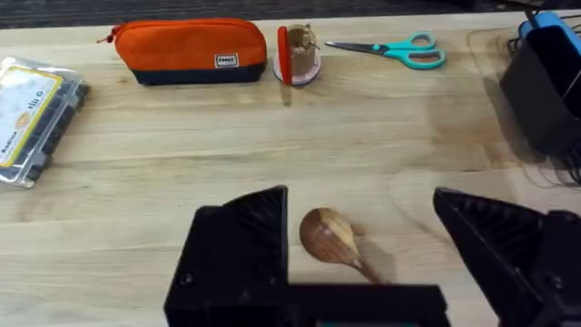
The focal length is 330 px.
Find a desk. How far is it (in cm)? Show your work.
Position in the image: (272, 136)
Edge pixels: (49, 169), (551, 169)
Span in the image = 551 - 49 = 502 px
True span ~ 77.5 cm
Depth = focal length * true span / span in the image = 330 * 77.5 / 502 = 50.9 cm
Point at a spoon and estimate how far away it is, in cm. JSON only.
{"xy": [333, 242], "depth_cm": 46.3}
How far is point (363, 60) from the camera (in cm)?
58.6
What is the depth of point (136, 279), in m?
0.450
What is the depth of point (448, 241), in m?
0.471
